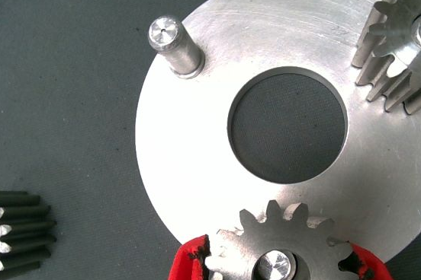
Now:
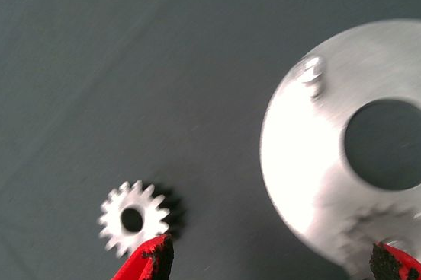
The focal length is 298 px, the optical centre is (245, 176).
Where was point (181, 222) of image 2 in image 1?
[52, 236]
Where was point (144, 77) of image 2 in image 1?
[5, 64]
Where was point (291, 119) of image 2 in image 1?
[167, 101]
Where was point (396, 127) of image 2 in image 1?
[296, 103]
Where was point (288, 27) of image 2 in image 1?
out of view
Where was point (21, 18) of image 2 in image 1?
out of view
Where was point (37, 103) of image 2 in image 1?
out of view
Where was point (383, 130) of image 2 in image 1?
[280, 108]
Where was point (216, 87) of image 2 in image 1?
[88, 69]
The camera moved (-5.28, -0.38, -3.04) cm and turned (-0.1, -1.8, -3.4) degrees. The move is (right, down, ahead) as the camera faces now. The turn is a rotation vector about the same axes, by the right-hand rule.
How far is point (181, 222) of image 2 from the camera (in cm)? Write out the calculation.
Match in image 1: (52, 236)
Lens distortion: small
Without the rotation = (52, 236) rotated by (0.1, 1.8, 3.4) degrees = (62, 223)
Shift in x = 62 - 181 = -119 px
Pixels from centre = 62 - 245 = -183 px
Depth = (focal length × move right - pixels from centre × move ahead) / shift = (298 × (-5.28) - (-183) × (-3.04)) / (-119) = (-1573.44 - 556.32) / (-119) = -2129.76 / (-119) = 17.9 cm
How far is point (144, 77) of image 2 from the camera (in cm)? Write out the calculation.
Match in image 1: (5, 64)
Lens distortion: small
Without the rotation = (5, 64) rotated by (0.1, 1.8, 3.4) degrees = (27, 53)
Shift in x = 27 - 144 = -117 px
Pixels from centre = 27 - 245 = -218 px
Depth = (focal length × move right - pixels from centre × move ahead) / shift = (298 × (-5.28) - (-218) × (-3.04)) / (-117) = (-1573.44 - 662.72) / (-117) = -2236.16 / (-117) = 19.1 cm
